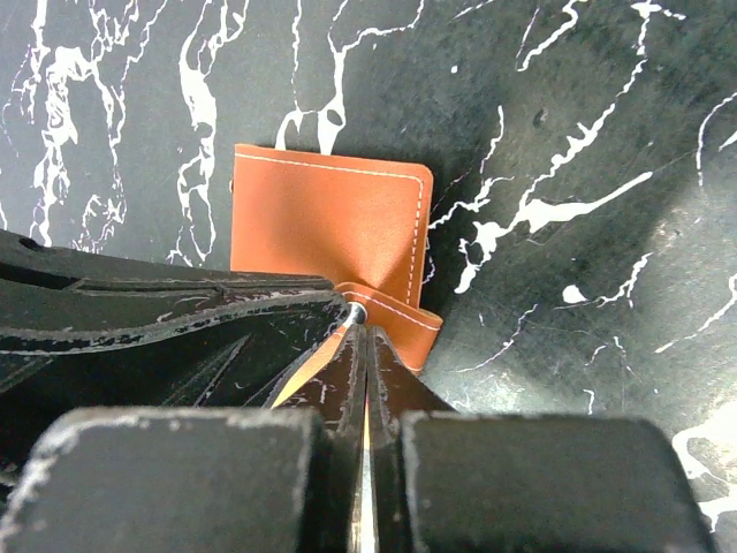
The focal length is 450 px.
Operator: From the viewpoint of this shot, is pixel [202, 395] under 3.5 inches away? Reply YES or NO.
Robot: NO
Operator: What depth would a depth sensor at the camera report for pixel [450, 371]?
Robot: approx. 6.3 inches
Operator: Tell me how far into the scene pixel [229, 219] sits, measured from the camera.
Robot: approx. 7.4 inches
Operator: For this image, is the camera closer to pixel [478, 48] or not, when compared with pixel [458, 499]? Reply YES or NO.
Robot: NO
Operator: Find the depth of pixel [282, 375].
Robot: approx. 5.3 inches
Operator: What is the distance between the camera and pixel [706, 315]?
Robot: approx. 4.8 inches
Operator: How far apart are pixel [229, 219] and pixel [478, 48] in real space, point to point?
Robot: approx. 4.5 inches
